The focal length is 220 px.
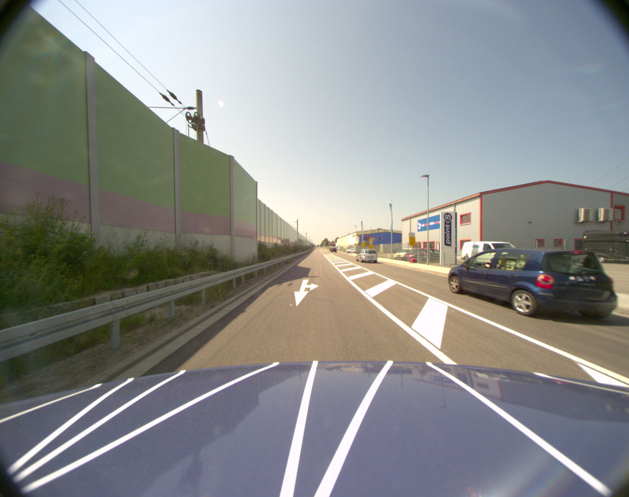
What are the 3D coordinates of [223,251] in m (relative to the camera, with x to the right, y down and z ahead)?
(-5.05, 0.04, 12.04)

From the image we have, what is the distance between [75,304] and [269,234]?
2466cm

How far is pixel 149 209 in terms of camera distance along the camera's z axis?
323 inches

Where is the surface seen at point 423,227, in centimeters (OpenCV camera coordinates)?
(1829, -402, 3736)

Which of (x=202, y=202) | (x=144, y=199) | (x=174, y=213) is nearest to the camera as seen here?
(x=144, y=199)

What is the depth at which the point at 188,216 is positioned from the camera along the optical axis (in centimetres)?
1032

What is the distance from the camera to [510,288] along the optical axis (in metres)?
5.24

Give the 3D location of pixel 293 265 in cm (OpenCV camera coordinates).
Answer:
(-223, 145, 2154)

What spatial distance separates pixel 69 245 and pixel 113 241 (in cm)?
174

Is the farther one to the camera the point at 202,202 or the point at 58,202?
the point at 202,202

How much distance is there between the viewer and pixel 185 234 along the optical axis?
10.2 m

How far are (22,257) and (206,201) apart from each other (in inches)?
294

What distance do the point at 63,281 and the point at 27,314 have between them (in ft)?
5.12

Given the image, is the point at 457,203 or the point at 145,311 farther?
the point at 457,203

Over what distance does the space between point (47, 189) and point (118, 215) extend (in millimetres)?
1860

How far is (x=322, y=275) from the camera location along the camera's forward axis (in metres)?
13.7

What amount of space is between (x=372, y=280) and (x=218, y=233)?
27.7ft

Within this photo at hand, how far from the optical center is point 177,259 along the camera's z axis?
8.08m

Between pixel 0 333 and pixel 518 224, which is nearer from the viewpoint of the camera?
pixel 0 333

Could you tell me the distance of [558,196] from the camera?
24.1 m

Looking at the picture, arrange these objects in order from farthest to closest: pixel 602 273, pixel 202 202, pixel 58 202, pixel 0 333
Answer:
pixel 202 202, pixel 58 202, pixel 602 273, pixel 0 333

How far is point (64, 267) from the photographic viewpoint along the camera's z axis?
4519mm

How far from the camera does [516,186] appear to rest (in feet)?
79.3
